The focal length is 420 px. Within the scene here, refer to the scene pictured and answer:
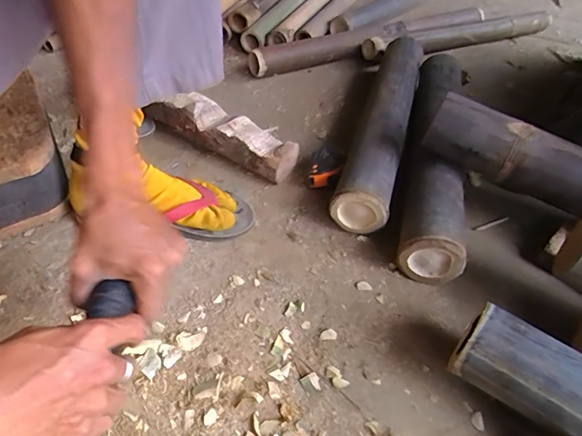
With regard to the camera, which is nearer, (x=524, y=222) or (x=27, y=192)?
(x=27, y=192)

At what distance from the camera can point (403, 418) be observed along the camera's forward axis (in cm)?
42.6

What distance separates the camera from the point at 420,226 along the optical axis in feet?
1.75

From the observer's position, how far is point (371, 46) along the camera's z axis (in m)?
0.91

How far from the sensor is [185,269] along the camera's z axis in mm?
535

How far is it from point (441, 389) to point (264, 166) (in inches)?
14.85

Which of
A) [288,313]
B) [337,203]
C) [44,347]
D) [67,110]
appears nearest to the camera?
[44,347]

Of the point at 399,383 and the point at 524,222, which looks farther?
the point at 524,222

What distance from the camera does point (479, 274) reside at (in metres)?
0.55

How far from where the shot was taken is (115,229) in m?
0.32

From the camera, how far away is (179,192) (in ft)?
1.88

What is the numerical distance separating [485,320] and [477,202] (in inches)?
12.08

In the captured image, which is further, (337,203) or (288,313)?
(337,203)

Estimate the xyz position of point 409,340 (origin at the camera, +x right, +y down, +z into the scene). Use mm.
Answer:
(136, 140, 485)

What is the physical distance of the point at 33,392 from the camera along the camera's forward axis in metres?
0.23

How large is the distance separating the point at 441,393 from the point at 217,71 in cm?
45.1

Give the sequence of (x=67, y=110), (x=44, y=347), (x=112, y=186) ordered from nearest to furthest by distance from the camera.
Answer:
(x=44, y=347), (x=112, y=186), (x=67, y=110)

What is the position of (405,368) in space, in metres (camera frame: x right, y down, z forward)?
(0.125, 0.164, 0.462)

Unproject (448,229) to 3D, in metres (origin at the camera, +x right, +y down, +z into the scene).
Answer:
(0.191, 0.014, 0.513)

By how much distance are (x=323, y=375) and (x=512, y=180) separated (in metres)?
0.35

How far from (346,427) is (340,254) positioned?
218mm

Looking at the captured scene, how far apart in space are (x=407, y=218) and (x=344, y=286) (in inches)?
5.08

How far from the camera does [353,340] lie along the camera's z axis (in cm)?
48.4
